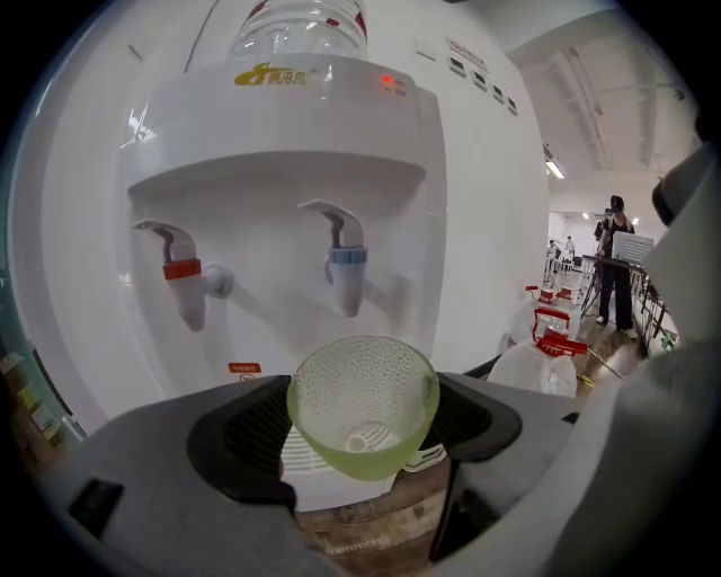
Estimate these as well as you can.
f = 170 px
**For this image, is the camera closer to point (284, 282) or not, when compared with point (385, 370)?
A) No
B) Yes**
A

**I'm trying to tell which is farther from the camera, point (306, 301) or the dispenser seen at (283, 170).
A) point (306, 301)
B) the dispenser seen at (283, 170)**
A

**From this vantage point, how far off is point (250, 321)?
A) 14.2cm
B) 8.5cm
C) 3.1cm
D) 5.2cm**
A

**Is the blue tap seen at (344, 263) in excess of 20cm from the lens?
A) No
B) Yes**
A

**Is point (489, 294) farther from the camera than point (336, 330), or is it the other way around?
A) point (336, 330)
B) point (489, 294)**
B

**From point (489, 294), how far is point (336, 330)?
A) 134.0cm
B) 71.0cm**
B

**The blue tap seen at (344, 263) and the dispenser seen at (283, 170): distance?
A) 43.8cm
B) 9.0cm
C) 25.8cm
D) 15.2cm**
B

